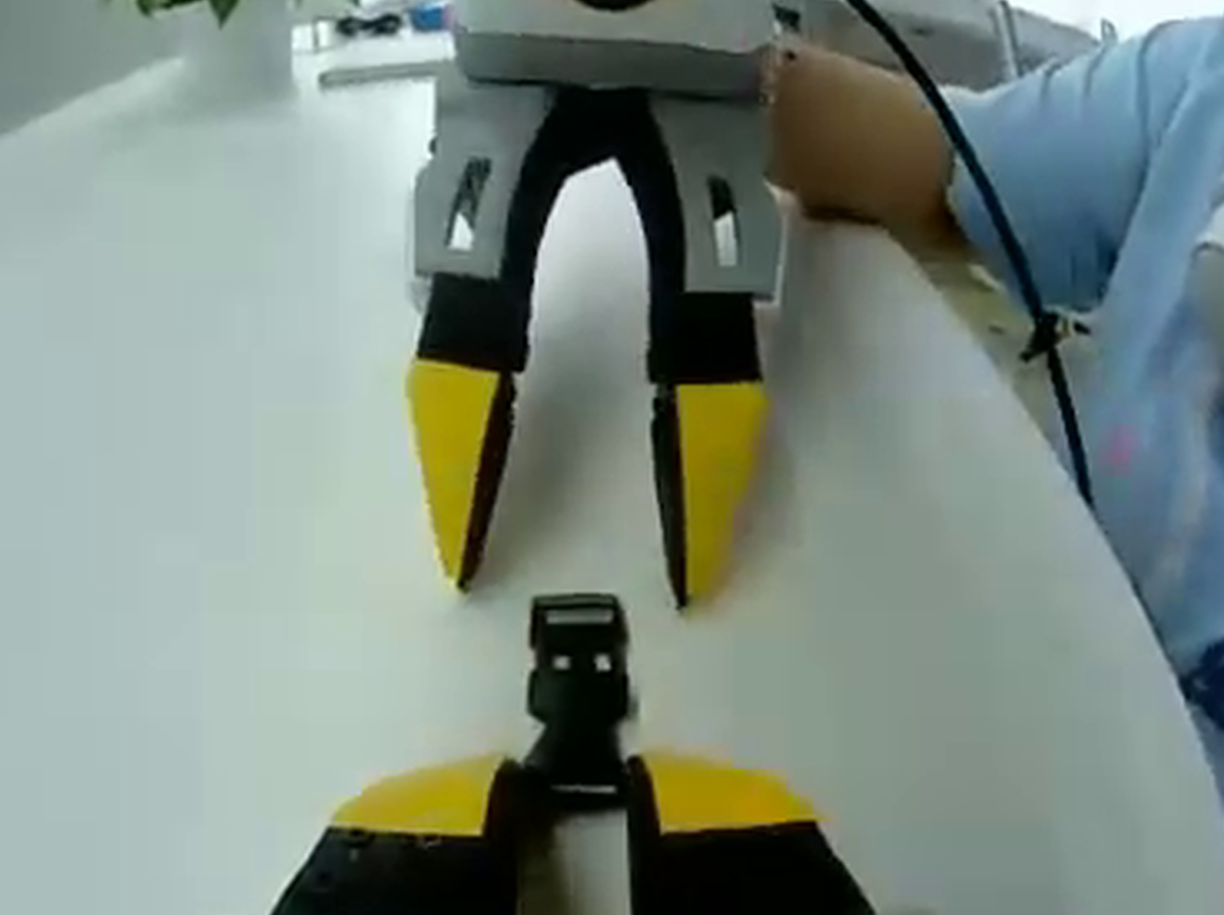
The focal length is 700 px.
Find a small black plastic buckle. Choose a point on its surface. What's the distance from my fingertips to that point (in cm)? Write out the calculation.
Where the fingertips would meet: at (539, 705), depth ≈ 12.4 cm
Small black plastic buckle: at (575, 631), depth ≈ 14.6 cm
Ahead = object depth − fingertip depth = 14.6 − 12.4 = 2.2 cm
Right of the fingertips ≈ 0.7 cm
Down from the fingertips ≈ -0.9 cm
Total distance = √(ahead² + right² + down²) = √(2.2² + 0.7² + (-0.9)²) = 2.5 cm
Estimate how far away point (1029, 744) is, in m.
0.12
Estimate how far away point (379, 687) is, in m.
0.15
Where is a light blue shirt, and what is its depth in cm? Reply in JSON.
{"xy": [1106, 167], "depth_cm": 23.3}
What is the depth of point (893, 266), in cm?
31.0
